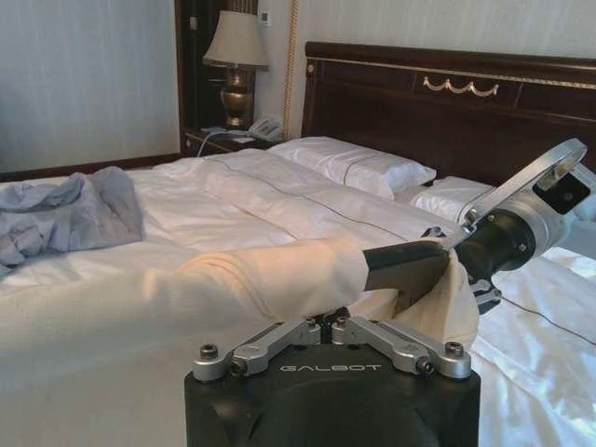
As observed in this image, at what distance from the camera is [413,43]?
1.824 metres

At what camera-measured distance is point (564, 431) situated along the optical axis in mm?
589

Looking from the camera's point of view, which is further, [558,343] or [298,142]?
[298,142]

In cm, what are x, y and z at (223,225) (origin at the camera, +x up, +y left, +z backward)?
(1.0, 23.6, -115.3)

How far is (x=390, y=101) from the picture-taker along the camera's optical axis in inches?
76.42

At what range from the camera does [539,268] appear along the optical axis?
95.1 cm

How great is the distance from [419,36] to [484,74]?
40.3 cm

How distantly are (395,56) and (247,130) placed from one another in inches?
46.61

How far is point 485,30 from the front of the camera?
1.589 meters

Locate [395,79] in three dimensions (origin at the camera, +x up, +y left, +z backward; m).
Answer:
(0.772, -0.496, -1.888)

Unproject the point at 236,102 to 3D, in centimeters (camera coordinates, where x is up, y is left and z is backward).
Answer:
(87.2, 43.8, -253.3)

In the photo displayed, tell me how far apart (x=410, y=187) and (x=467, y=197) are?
1.230 feet

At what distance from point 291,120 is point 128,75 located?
171.8 centimetres

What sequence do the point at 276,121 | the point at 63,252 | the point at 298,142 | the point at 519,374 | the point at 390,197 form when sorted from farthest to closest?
the point at 276,121, the point at 298,142, the point at 390,197, the point at 63,252, the point at 519,374

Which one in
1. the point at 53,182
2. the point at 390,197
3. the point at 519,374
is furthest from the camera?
the point at 390,197

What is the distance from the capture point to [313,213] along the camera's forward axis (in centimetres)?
117.3

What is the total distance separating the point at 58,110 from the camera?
294.8cm

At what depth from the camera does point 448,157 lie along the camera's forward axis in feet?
5.914

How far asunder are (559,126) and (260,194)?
1.219 metres

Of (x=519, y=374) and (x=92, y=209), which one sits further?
(x=92, y=209)

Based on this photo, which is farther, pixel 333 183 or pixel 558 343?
pixel 333 183

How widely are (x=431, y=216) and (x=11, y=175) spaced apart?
319.6 centimetres

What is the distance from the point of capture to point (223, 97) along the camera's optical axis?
2571 mm
